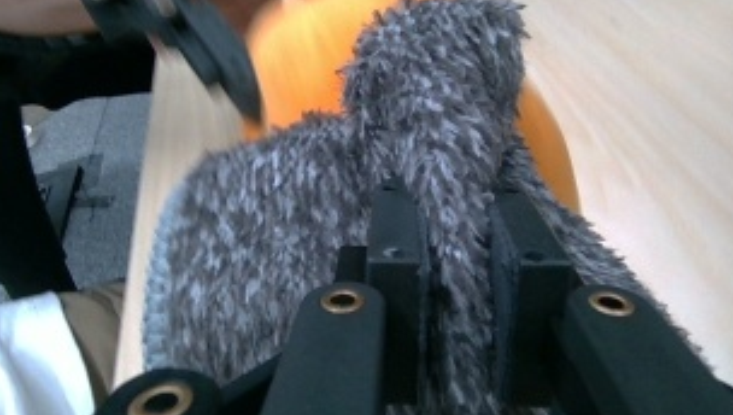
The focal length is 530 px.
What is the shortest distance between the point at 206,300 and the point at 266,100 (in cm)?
7.6

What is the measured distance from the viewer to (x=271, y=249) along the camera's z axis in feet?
0.30

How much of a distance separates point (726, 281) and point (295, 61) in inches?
7.89

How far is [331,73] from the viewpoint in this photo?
0.14 metres

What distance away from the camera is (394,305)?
0.07 meters

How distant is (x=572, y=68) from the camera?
338 mm

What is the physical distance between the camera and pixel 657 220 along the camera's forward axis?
243mm

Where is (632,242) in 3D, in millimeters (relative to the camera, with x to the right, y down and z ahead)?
(123, 16, 237)

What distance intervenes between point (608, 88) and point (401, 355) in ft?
0.99

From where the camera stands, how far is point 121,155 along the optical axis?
146.6 centimetres

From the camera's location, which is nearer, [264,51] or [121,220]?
[264,51]

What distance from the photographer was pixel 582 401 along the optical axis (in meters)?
0.06

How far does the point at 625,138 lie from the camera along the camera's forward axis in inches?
11.23

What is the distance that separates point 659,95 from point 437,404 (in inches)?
11.84

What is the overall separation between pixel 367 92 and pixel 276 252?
0.03 meters

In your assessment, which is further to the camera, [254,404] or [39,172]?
[39,172]

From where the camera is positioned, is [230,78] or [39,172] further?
[39,172]

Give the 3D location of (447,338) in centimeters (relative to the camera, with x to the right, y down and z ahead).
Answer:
(1.2, 1.9, 7.9)

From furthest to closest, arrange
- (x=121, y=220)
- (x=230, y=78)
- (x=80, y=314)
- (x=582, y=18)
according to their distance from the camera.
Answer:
(x=121, y=220), (x=582, y=18), (x=80, y=314), (x=230, y=78)

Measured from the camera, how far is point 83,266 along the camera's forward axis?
119.5cm

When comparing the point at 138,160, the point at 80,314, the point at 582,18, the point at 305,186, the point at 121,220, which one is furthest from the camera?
the point at 138,160

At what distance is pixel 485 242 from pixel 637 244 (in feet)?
0.61

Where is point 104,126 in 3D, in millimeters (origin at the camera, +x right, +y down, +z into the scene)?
(-775, -242, 1579)
